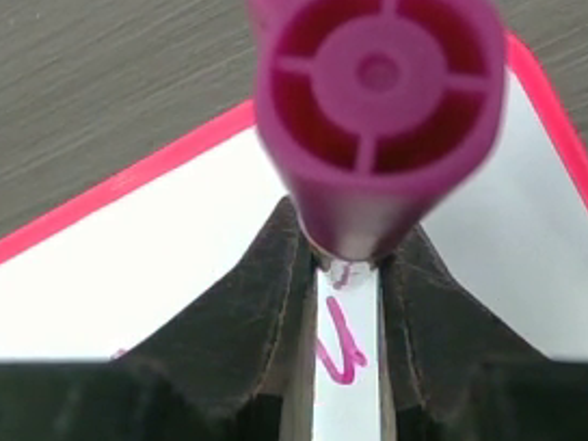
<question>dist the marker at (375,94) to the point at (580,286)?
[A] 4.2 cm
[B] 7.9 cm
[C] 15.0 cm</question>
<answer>C</answer>
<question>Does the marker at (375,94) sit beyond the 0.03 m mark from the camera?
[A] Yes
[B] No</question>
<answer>A</answer>
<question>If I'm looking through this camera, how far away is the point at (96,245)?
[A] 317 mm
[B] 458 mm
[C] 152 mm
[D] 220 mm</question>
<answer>D</answer>
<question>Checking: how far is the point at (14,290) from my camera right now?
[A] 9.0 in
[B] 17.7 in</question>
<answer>A</answer>
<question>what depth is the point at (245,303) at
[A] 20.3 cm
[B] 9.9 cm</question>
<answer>B</answer>
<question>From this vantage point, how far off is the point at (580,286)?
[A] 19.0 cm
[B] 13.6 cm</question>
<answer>A</answer>
